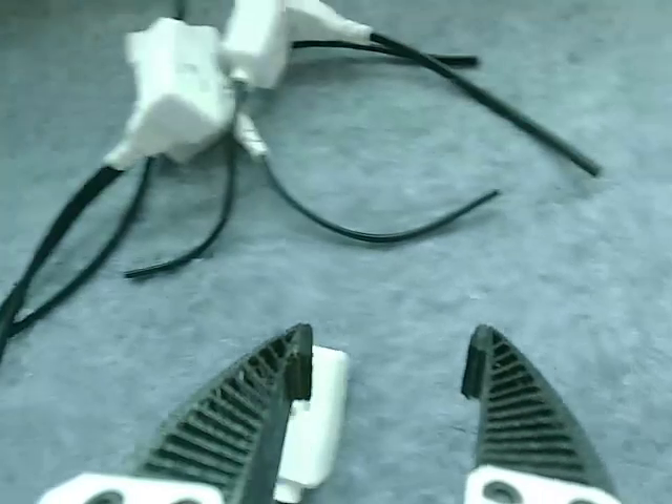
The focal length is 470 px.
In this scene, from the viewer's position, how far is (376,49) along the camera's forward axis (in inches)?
9.90

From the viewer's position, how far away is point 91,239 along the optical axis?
0.767 ft

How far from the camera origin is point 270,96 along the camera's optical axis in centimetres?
25.6

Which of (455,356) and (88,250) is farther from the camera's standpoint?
(88,250)

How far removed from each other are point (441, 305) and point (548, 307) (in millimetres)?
41

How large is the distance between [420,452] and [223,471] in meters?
0.112

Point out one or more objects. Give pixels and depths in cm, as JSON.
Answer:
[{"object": "white outlet socket", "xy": [314, 419], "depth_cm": 18.3}]

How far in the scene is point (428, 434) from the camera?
0.176 meters

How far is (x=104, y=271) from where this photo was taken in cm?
22.8

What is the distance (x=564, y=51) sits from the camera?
0.233 metres

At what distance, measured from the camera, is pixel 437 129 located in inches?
8.95

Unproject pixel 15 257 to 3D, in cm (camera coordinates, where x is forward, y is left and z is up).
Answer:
(23.8, 16.8, -0.3)

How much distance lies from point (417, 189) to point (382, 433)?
0.105m

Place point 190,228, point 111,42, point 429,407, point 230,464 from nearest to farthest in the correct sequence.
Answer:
point 230,464, point 429,407, point 190,228, point 111,42

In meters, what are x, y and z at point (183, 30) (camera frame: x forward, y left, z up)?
(0.234, 0.083, 0.109)

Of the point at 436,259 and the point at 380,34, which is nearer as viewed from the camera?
the point at 436,259

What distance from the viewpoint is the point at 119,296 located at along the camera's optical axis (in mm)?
221

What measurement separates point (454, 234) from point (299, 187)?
0.075 meters
